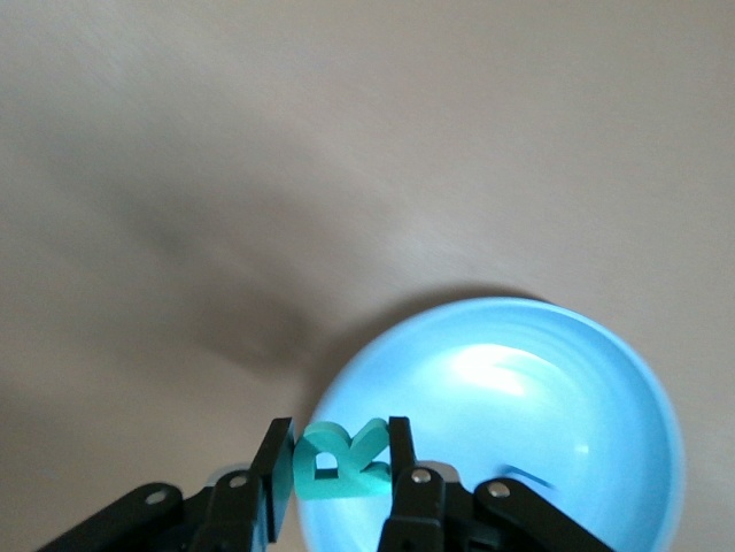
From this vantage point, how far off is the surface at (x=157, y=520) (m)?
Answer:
0.101 m
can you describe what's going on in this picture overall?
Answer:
a black two-fingered gripper is holding a teal foam-looking letter r between its jaws. behind it is a round, shiny blue dish on a plain beige-grey surface, with soft shadows off to the left.
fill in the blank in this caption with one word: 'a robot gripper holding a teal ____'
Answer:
letter
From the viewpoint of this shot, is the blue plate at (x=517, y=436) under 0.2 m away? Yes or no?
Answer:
no
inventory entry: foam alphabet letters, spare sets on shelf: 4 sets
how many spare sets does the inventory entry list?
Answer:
4 sets
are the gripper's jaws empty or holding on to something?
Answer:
they're closed around something, so they're not empty.
